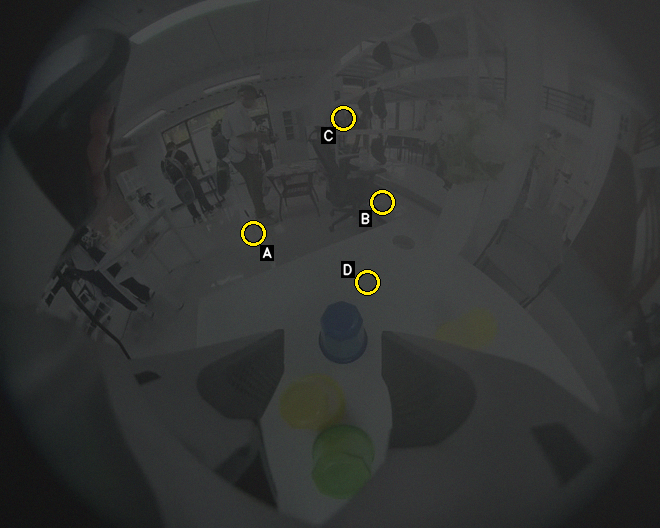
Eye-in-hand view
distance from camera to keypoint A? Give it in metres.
about 1.89m
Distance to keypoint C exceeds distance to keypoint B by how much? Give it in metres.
about 1.75m
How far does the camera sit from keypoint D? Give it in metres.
about 0.29m
